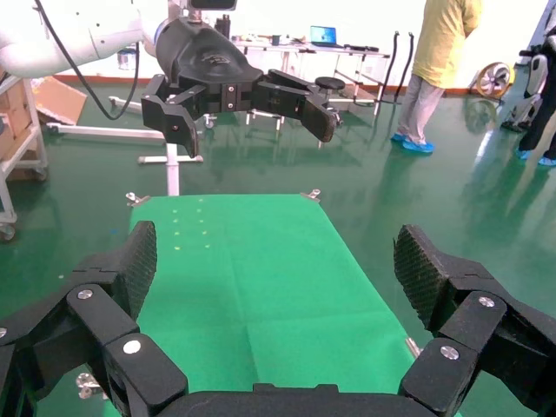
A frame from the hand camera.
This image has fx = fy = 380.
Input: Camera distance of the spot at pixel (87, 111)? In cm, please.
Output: 362.0 centimetres.
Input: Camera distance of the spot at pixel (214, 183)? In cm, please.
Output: 285.2 centimetres.
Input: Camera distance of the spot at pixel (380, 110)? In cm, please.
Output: 460.1 centimetres.
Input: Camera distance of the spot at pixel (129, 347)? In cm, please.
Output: 8.0 centimetres.
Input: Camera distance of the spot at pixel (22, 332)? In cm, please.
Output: 8.3 centimetres.
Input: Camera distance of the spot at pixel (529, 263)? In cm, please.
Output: 229.1 centimetres.
